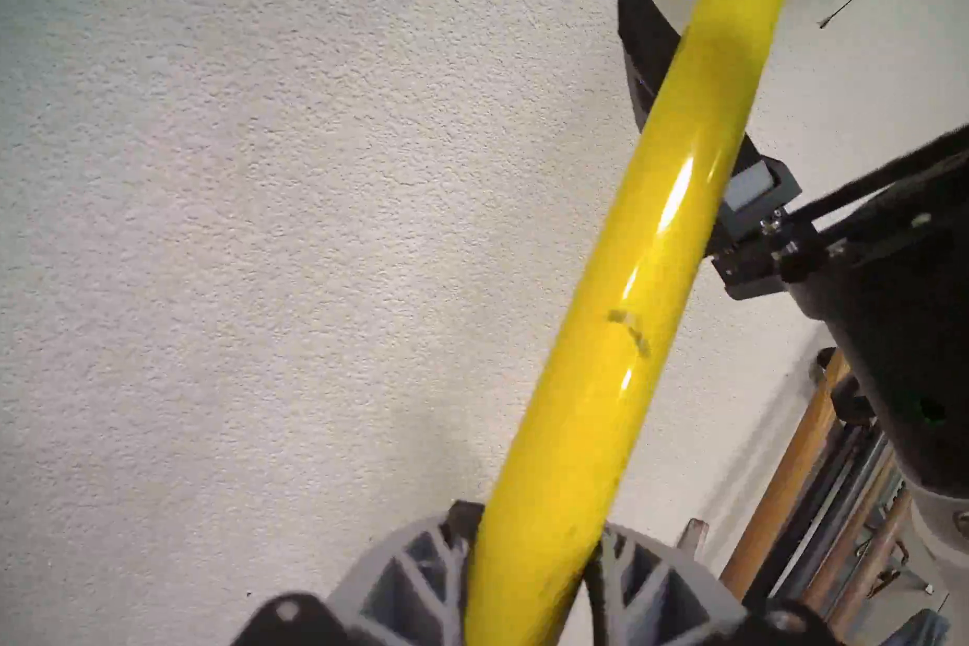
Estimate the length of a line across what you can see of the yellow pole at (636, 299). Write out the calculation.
Actual size ≈ 2.4 cm
Edge pixels: (582, 278), (679, 317)
Size in pixels = √((679 - 582)² + (317 - 278)²) = 105 px
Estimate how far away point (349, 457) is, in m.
0.319
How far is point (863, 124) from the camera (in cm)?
55.1
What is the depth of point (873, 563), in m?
0.754
